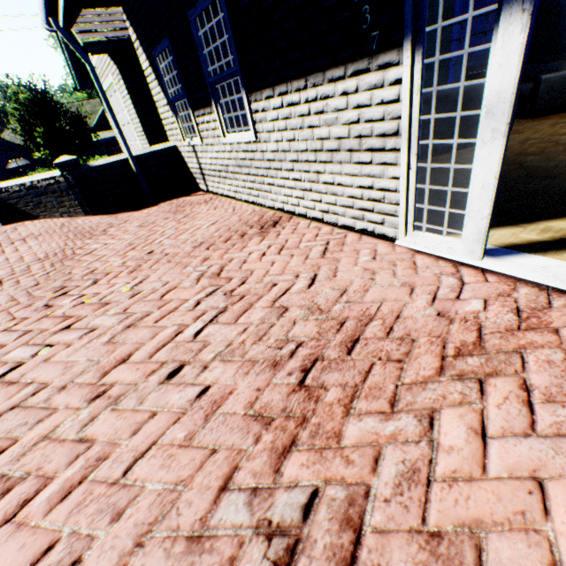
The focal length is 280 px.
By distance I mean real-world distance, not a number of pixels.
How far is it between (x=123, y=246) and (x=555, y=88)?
8667mm

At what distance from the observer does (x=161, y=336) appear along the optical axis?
228 cm

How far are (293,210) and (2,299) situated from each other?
3729 millimetres

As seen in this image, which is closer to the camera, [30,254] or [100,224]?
[30,254]

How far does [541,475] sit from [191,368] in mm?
1855

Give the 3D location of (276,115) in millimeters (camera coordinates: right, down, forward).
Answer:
(-79, -2001, 3379)

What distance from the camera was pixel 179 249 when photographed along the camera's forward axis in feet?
12.4

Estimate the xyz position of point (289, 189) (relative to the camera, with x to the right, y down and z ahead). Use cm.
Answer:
(9, -127, 385)

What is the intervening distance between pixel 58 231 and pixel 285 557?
252 inches

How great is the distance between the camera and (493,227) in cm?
262

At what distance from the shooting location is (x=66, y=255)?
170 inches

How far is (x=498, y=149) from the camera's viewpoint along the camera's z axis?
5.92 ft

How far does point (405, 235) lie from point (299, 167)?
5.16ft

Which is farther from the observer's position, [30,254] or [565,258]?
[30,254]

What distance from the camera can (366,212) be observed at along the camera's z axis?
9.67 ft

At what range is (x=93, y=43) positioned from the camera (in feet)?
23.1

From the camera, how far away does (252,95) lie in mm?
3572

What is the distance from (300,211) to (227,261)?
1.30 metres

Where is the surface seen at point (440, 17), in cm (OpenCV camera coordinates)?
(534, -899, 958)

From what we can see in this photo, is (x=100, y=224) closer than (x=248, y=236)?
No

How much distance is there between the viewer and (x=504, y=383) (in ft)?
4.85

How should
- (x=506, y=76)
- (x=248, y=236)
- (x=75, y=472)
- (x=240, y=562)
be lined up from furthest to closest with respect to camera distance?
1. (x=248, y=236)
2. (x=506, y=76)
3. (x=75, y=472)
4. (x=240, y=562)

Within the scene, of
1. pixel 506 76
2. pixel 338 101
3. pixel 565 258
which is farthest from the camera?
pixel 338 101
